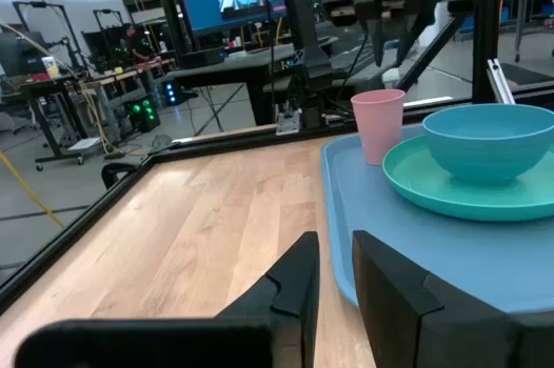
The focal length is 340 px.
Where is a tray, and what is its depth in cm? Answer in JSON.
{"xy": [551, 263], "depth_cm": 30.2}
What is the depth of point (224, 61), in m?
1.273
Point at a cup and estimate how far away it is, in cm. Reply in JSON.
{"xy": [377, 104], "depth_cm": 50.9}
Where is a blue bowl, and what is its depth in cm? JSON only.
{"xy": [513, 141], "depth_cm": 34.8}
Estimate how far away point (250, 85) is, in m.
1.183
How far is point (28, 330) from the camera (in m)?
0.340
